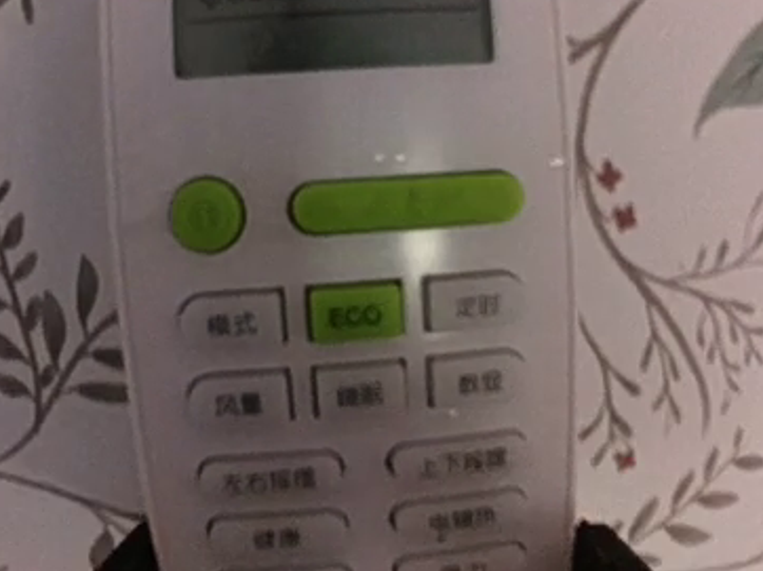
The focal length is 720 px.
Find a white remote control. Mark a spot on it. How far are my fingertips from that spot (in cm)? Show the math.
Where the fingertips would meet: pixel (372, 559), depth ≈ 9.4 cm
White remote control: pixel (340, 178), depth ≈ 7.9 cm
Ahead = object depth - fingertip depth = 7.9 - 9.4 = -1.5 cm
Right of the fingertips ≈ -0.4 cm
Down from the fingertips ≈ -5.4 cm
Distance = sqrt(ahead^2 + right^2 + down^2) = sqrt((-1.5)^2 + (-0.4)^2 + (-5.4)^2) = 5.6 cm
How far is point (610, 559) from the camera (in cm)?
7.9
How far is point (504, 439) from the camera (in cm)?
8.2
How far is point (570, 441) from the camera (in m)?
0.084
